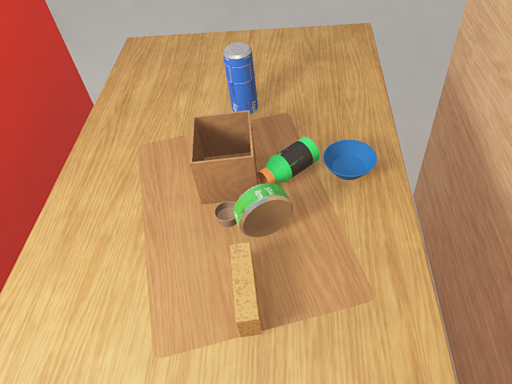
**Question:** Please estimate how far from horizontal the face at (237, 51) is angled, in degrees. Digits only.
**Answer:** 1

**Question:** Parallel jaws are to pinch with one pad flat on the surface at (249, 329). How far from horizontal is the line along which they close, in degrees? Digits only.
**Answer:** 0

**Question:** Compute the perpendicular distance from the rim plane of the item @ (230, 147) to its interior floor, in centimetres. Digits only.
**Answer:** 9

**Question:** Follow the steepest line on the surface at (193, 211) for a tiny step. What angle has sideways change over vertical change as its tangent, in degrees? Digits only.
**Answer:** 90

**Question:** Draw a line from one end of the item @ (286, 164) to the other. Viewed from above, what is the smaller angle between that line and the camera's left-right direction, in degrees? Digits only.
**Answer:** 38

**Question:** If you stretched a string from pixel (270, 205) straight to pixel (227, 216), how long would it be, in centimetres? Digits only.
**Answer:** 10

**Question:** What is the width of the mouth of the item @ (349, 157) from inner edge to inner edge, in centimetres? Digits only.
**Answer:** 8

